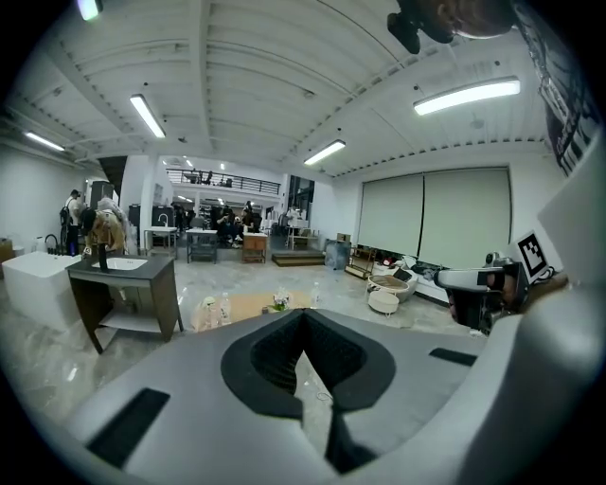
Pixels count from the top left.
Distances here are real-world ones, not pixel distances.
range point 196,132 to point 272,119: 167 centimeters
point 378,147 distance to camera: 243 centimeters
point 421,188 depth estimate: 249 centimeters
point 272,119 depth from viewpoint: 200 centimeters
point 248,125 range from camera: 216 centimeters
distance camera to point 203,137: 237 centimeters
